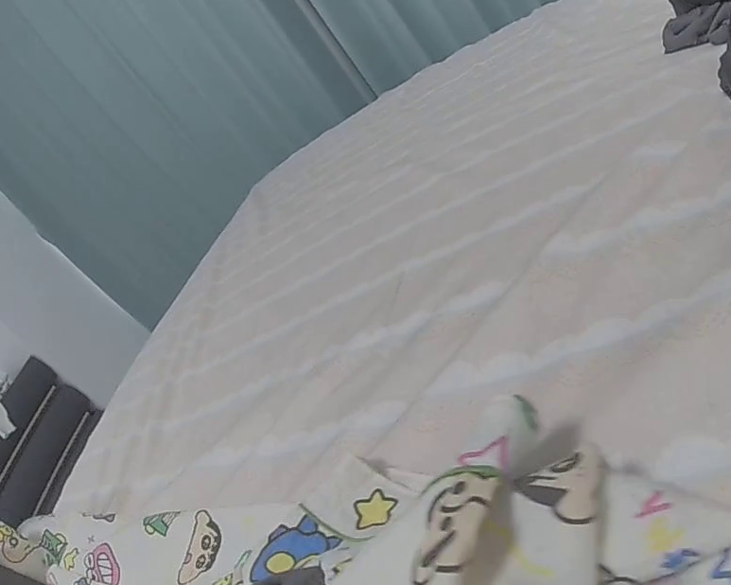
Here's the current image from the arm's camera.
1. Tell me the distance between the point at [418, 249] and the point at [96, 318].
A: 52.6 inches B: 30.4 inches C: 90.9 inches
C
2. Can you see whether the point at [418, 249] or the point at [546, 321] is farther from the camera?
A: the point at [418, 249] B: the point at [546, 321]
A
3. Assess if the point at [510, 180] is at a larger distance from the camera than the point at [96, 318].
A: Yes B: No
B
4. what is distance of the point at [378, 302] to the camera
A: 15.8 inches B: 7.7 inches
A
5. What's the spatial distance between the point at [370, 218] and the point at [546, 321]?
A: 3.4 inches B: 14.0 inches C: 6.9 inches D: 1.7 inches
B
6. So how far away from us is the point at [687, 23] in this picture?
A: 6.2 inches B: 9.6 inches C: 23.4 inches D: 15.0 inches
D
